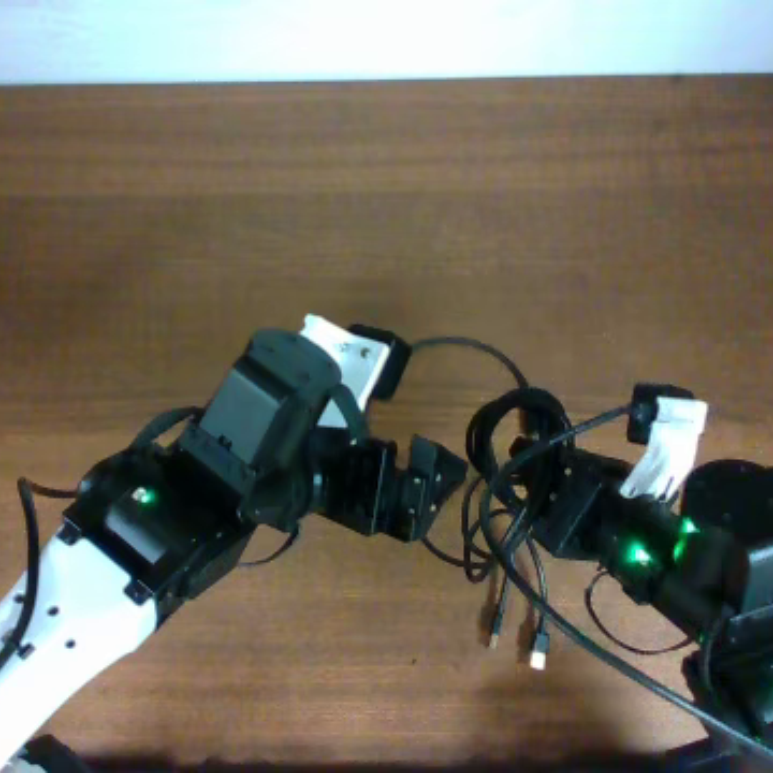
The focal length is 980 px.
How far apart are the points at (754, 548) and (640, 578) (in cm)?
11.2
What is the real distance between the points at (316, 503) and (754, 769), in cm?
28.9
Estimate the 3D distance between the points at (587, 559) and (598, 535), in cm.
2.9
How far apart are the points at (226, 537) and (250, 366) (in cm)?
9.4
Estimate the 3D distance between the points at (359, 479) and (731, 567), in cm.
22.3
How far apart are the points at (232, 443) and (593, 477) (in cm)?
24.4
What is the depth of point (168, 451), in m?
0.560
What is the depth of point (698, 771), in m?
0.686
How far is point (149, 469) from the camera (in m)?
0.525
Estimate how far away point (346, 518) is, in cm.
64.0
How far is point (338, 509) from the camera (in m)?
0.645
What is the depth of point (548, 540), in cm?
64.4
